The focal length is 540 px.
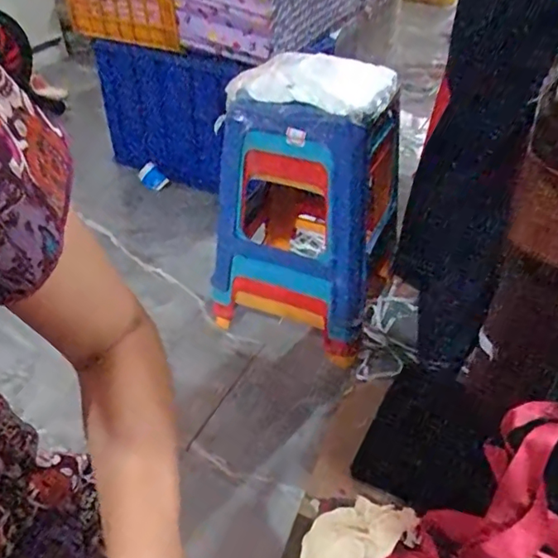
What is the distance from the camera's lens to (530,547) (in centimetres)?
33.3

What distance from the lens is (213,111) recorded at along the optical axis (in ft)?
5.20

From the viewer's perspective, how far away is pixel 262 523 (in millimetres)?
957

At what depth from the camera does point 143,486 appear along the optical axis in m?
0.30

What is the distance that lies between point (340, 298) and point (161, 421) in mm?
768

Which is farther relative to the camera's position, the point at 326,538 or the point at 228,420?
the point at 228,420

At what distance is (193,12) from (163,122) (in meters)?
0.34

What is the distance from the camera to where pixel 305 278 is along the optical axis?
3.537 feet

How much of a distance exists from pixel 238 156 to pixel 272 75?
0.17 metres

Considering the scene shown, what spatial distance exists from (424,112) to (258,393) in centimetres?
162.0

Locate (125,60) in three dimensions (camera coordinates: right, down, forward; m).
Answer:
(-0.479, -0.681, 1.693)

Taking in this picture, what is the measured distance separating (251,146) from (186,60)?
0.70 metres

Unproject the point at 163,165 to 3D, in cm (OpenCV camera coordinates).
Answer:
(-37.6, -36.8, 176.6)

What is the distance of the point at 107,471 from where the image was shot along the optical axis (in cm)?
31.3

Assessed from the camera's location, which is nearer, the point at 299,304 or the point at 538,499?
the point at 538,499

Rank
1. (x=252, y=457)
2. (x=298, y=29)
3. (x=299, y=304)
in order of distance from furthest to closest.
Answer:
(x=298, y=29) → (x=299, y=304) → (x=252, y=457)

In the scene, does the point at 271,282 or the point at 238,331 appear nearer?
the point at 271,282

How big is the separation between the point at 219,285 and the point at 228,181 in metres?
0.23

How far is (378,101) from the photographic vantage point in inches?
36.13

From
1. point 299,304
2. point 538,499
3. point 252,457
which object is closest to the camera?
point 538,499

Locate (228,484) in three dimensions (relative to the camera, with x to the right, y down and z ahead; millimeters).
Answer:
(-92, 371, 978)

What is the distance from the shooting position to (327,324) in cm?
110.2

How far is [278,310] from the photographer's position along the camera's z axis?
113.6cm
